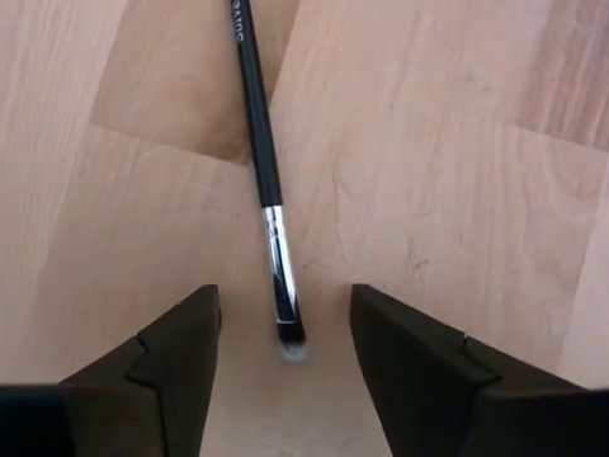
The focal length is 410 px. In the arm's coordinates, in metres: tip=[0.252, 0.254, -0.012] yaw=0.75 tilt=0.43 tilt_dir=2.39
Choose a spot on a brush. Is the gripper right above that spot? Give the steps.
Brush: at (265, 191)
Spot straight below the gripper: (284, 301)
Offset right in the image: about -0.005 m
Offset up in the image: about 0.027 m
Image right, in the arm's axes = (cos(yaw), sin(yaw)) = (cos(0.75), sin(0.75)) = (0.732, 0.682)
Image up, in the arm's axes = (-sin(yaw), cos(yaw)) = (-0.682, 0.732)
Move = offset right * image right + offset up * image up = -0.005 * (0.732, 0.682) + 0.027 * (-0.682, 0.732) = (-0.022, 0.016) m
New position = tip + move = (0.252, 0.254) + (-0.022, 0.016) = (0.230, 0.270) m
Distance to move = sqrt((-0.022)^2 + 0.016^2) = 0.027 m
Lined up (within 0.02 m)? 0.027 >= 0.02, so no
